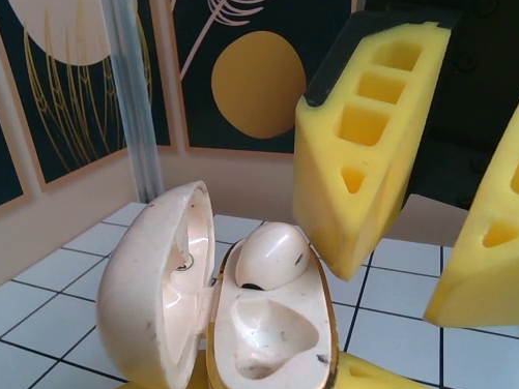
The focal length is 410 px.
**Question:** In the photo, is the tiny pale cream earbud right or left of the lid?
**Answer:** Right.

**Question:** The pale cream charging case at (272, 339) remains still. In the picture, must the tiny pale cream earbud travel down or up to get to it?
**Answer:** Down.

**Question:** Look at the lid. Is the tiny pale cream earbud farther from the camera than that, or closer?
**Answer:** Farther.

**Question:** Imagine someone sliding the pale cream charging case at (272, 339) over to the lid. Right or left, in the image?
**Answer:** Left.

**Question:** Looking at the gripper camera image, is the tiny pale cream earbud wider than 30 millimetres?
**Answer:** No.

